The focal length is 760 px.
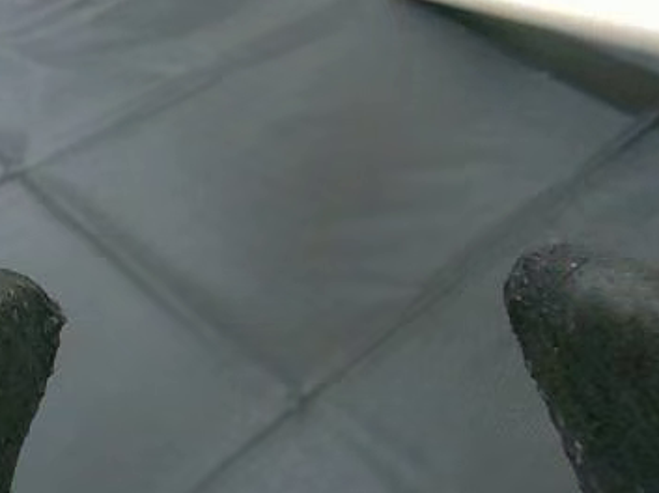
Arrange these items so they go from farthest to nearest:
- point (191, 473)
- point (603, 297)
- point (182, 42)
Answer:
point (182, 42) → point (191, 473) → point (603, 297)

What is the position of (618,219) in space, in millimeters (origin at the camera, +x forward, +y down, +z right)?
(246, -9, 88)

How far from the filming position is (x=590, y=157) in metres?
0.273

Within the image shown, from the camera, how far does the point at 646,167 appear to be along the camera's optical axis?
0.265 metres

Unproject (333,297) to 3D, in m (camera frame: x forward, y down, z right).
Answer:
(0.234, 0.015, 0.000)

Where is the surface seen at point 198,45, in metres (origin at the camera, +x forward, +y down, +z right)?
(0.404, -0.110, -0.071)

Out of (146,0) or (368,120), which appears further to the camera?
(146,0)

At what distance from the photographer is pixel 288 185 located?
285 millimetres

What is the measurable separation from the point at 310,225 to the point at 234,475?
0.331 feet

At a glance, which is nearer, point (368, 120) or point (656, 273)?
point (656, 273)

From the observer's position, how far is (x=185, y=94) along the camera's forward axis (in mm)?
361

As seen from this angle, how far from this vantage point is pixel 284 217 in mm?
271

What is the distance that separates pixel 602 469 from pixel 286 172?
8.56 inches

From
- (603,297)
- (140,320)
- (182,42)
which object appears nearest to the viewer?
(603,297)

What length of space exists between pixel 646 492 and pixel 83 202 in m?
0.259

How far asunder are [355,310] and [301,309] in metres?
0.017

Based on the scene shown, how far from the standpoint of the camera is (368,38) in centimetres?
37.8

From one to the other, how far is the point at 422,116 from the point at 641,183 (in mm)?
88

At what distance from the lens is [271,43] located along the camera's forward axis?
15.37 inches

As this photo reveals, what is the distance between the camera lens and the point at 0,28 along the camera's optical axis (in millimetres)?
487

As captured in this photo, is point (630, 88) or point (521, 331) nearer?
point (521, 331)

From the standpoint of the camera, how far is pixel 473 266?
238mm

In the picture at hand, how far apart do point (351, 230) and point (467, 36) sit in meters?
0.150
